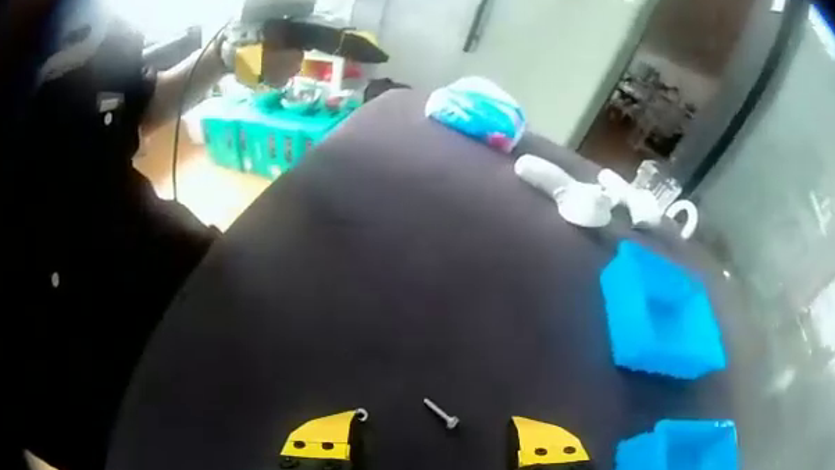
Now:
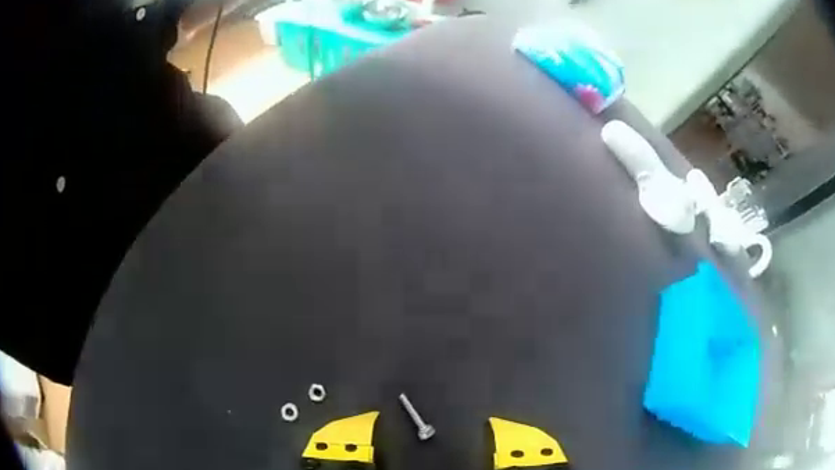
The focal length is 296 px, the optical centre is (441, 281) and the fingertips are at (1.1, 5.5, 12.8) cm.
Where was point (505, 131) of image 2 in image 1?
[438, 190]
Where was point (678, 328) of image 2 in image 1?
[620, 297]
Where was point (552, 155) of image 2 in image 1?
[479, 198]
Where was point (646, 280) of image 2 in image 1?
[582, 271]
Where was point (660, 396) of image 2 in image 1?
[627, 354]
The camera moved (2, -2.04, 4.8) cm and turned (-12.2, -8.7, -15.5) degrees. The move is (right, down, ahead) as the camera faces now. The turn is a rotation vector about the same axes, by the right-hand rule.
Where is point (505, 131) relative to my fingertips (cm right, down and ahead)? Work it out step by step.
In image 1: (438, 190)
Lens distortion: too large to triangulate
Depth ≈ 21.2 cm
Right of the camera ≈ 5.1 cm
Down from the camera ≈ -12.0 cm
From the fingertips = (right, down, depth) - fingertips = (5.1, -12.0, 21.2) - (1.1, 5.5, 12.8) = (4.0, -17.5, 8.4) cm
Between the fingers? no
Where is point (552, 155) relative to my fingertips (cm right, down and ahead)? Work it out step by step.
In image 1: (479, 198)
Lens distortion: too large to triangulate
Depth ≈ 21.8 cm
Right of the camera ≈ 9.2 cm
Down from the camera ≈ -10.5 cm
From the fingertips = (right, down, depth) - fingertips = (9.2, -10.5, 21.8) - (1.1, 5.5, 12.8) = (8.1, -16.0, 9.0) cm
Between the fingers? no
